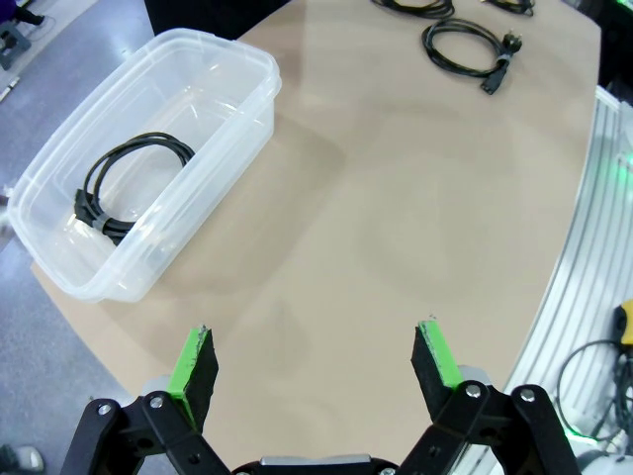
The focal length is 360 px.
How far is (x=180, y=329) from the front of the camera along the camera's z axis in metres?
0.373

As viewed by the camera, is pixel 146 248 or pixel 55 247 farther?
pixel 55 247

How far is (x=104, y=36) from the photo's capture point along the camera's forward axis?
1.977 metres

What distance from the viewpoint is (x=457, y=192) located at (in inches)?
16.62

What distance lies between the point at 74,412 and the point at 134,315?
130.1cm

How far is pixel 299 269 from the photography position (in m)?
0.394

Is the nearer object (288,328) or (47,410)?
(288,328)

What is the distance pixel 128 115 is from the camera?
0.425m

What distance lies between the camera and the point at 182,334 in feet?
1.216

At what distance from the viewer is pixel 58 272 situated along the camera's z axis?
0.936ft

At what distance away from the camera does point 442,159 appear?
44.0 cm

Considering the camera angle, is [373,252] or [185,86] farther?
[185,86]

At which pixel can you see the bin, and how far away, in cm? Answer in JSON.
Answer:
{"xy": [148, 141], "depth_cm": 41.6}

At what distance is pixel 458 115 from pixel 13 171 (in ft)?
7.832

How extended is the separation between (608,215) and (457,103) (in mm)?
434

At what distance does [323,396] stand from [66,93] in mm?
2455

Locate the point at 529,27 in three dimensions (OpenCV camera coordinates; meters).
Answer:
(0.452, -0.455, 0.558)

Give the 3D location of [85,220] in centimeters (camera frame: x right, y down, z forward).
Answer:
(-28.5, -2.9, 38.0)
